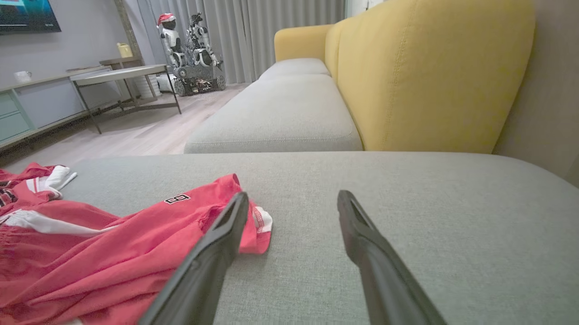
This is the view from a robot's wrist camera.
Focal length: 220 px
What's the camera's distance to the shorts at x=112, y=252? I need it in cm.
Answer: 22.4cm.
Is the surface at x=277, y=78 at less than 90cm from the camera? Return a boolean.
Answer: False
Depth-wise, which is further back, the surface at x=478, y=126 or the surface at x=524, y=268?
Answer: The surface at x=478, y=126.
